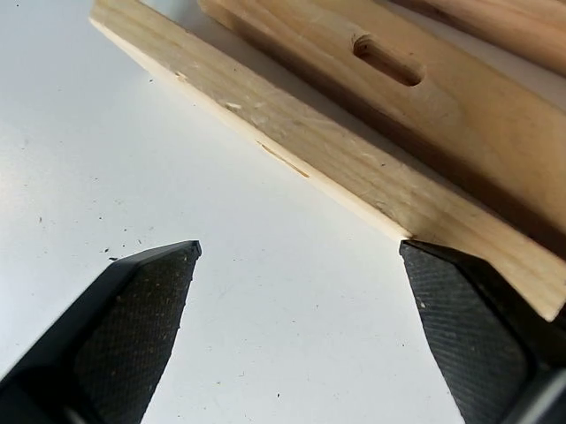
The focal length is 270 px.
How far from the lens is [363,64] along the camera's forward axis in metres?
0.104

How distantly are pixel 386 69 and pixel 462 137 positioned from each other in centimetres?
4.2

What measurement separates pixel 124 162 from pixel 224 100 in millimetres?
72

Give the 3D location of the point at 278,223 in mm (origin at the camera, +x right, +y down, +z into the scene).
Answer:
(-7, -3, 127)

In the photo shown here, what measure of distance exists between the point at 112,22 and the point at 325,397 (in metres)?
0.196

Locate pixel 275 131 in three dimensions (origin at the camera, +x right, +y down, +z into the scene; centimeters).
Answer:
(-0.7, -4.0, 10.9)

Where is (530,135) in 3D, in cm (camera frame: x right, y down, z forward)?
(8.0, -3.2, 9.0)

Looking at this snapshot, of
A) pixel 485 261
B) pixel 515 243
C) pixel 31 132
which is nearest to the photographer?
pixel 485 261

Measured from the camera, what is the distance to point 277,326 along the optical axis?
0.404 ft

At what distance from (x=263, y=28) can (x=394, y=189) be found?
3.49 inches

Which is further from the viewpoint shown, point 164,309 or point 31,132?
point 31,132

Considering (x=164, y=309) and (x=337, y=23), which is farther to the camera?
(x=337, y=23)

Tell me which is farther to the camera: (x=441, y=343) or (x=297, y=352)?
(x=297, y=352)

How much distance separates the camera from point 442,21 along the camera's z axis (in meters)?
0.119

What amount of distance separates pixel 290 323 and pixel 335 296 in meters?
0.024

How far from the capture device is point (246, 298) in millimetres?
127

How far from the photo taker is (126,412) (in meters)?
0.060

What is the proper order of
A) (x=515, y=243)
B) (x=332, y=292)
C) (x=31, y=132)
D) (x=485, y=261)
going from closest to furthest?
(x=485, y=261)
(x=515, y=243)
(x=332, y=292)
(x=31, y=132)

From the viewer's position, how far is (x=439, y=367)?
0.073 metres

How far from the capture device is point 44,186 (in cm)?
15.5

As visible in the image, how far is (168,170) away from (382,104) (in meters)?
0.107

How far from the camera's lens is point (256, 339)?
0.409 ft

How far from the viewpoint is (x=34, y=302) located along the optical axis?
0.490 ft
